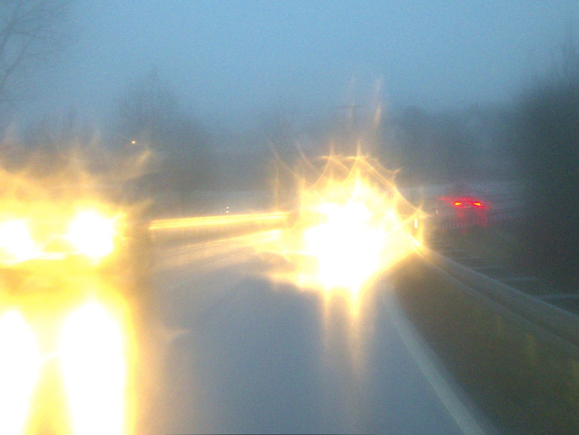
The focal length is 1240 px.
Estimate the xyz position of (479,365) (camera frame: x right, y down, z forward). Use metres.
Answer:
(1.77, 1.37, 11.57)

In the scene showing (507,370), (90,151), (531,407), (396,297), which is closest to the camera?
(531,407)

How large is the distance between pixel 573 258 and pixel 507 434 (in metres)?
21.3

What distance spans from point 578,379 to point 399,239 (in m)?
14.8

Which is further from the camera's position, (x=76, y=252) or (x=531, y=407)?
(x=76, y=252)

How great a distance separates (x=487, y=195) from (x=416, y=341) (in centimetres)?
6675

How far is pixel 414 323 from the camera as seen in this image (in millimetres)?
15120

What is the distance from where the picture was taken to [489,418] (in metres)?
8.61

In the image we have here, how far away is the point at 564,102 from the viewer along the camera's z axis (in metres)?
38.0

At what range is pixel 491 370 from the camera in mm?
11138

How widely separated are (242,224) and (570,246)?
21.3 metres

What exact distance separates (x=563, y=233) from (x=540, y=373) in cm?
1974

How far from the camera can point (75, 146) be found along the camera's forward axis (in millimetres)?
48723

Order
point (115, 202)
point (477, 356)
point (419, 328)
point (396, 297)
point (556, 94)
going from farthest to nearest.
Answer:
point (556, 94) > point (115, 202) > point (396, 297) > point (419, 328) > point (477, 356)

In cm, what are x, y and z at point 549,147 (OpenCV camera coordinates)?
(783, -208, 3758)

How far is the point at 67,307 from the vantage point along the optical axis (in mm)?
19283

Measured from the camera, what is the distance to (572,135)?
3841 cm

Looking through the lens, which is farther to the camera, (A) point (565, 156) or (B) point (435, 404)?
(A) point (565, 156)

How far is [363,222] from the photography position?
211ft

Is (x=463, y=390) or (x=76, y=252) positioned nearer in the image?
(x=463, y=390)

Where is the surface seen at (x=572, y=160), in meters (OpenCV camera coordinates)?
(8.78, -1.76, 38.59)

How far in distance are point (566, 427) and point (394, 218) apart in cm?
1677

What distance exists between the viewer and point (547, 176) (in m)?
38.4
